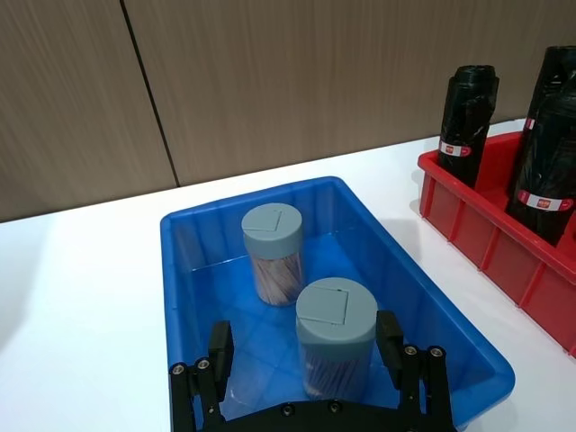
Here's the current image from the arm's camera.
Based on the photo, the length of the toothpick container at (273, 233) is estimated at 9 centimetres.
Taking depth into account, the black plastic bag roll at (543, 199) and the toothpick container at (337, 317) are 18 centimetres apart.
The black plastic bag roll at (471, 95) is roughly 4 centimetres across.
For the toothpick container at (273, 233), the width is 4 centimetres.
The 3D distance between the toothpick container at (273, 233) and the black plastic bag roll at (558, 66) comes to 32 centimetres.
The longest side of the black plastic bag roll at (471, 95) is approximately 10 centimetres.
